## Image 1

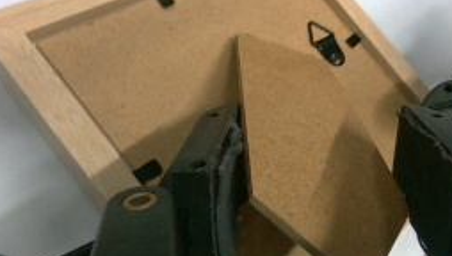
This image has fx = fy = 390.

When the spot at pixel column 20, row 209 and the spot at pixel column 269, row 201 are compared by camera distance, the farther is the spot at pixel column 20, row 209.
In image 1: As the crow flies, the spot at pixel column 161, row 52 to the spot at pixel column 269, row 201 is 70 mm.
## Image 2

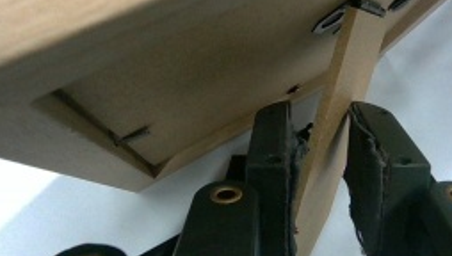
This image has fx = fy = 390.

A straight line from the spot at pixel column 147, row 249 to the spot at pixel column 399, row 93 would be 114 mm long.
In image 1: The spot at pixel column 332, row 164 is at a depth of 84 mm.
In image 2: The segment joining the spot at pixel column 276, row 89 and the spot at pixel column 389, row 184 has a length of 74 mm.
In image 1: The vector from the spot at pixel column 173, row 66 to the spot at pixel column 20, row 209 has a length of 61 mm.
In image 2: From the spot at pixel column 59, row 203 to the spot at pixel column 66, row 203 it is 3 mm.
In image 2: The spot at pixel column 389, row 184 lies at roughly 69 mm from the camera.
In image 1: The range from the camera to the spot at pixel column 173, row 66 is 123 mm.
